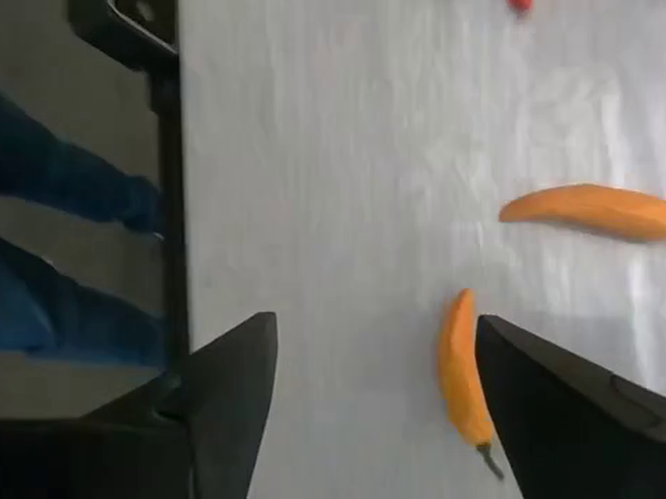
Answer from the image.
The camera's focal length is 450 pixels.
Measured in 3D, the distance from the spot at (319, 312) to the spot at (565, 331) is 3.7 inches.
The camera is separated from the spot at (319, 312) by 7.5 inches.
The spot at (57, 241) has a depth from the camera of 48.9 inches.
